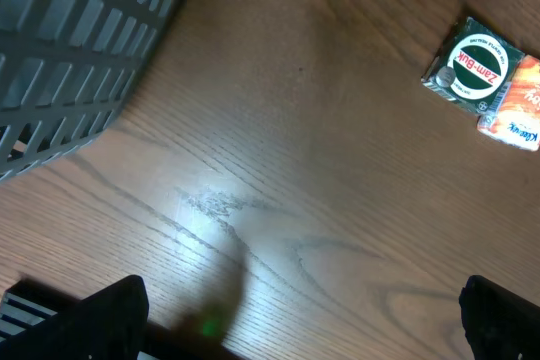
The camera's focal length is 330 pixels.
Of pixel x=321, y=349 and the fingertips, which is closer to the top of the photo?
the fingertips

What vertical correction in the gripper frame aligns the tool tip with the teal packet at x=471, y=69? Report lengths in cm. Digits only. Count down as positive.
-3.5

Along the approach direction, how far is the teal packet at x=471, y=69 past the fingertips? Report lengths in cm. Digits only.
23.2

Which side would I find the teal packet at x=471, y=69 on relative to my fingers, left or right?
right

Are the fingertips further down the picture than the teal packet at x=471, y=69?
yes

